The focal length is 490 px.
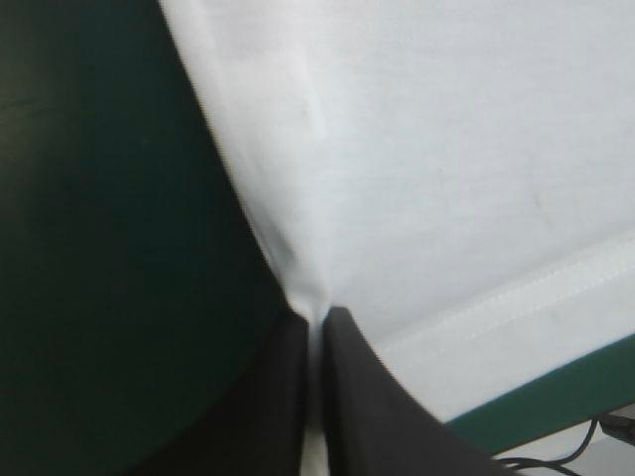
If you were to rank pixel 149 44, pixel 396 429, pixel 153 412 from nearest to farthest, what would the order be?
pixel 396 429 < pixel 149 44 < pixel 153 412

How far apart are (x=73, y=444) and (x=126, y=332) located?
0.043 meters

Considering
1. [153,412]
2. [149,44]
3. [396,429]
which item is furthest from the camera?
[153,412]

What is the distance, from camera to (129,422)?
5.79 inches

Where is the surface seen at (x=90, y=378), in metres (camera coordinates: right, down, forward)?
(-0.062, 0.046, 0.138)

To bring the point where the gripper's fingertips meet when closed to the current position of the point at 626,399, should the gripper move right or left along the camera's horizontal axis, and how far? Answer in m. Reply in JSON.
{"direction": "right", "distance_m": 0.118}

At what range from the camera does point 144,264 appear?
4.97 inches

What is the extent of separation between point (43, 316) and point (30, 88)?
0.058m

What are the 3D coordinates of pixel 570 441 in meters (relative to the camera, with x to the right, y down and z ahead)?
(0.180, 0.160, 0.348)

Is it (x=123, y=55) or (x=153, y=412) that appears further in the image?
(x=153, y=412)

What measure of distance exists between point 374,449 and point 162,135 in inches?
3.13

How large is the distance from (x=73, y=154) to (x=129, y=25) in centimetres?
3.2

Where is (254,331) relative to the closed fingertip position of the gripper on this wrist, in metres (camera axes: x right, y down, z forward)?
(-0.019, 0.003, 0.022)

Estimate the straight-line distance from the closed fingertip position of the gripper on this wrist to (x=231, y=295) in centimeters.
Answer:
3.0

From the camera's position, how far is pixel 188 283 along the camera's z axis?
0.430ft

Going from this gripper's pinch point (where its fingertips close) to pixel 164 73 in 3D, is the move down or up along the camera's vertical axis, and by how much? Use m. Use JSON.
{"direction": "up", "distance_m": 0.061}

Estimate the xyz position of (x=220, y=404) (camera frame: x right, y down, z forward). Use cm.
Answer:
(-1.4, 3.0, 7.6)

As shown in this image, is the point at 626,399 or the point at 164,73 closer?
the point at 164,73

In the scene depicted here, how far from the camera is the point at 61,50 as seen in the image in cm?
10.3

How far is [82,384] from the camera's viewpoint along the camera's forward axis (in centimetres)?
13.8

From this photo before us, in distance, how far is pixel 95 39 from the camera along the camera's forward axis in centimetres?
10.3

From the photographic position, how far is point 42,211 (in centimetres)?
11.6

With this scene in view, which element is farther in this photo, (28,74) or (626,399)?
(626,399)

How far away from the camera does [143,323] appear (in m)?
0.134

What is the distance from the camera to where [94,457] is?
0.491 ft

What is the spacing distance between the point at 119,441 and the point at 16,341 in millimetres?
45
